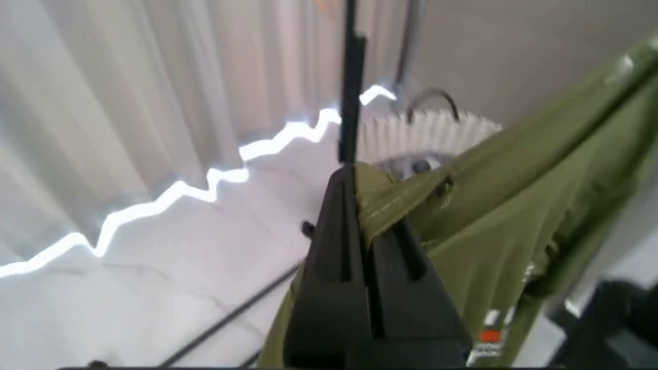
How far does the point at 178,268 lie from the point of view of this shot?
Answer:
Close to 42.5 inches.
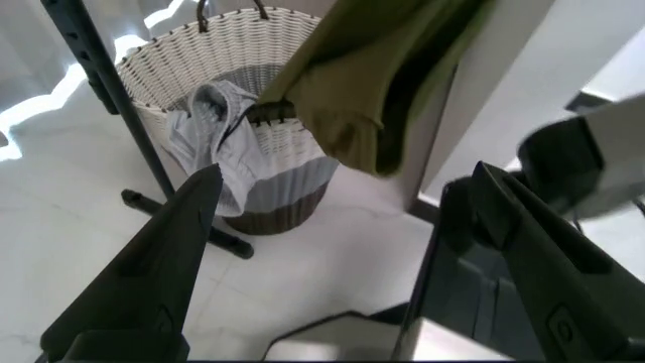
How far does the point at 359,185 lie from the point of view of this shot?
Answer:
Close to 40.1 inches.
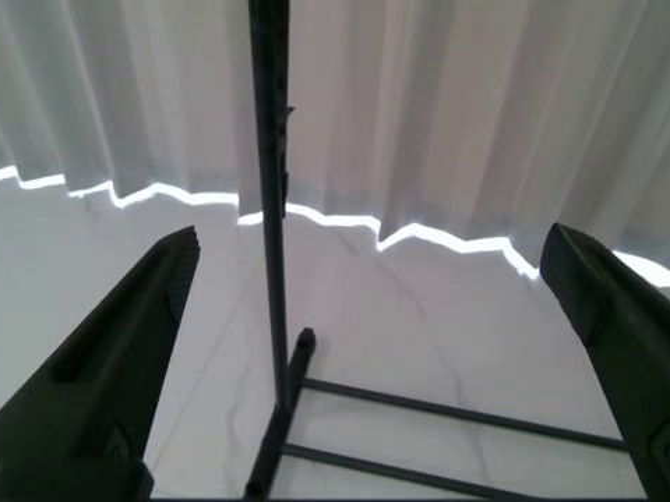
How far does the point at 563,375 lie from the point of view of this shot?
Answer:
Close to 37.6 inches.
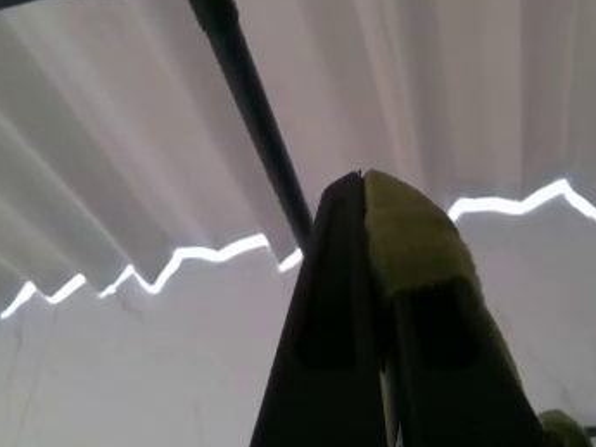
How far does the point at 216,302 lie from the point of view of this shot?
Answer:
Close to 58.7 inches.
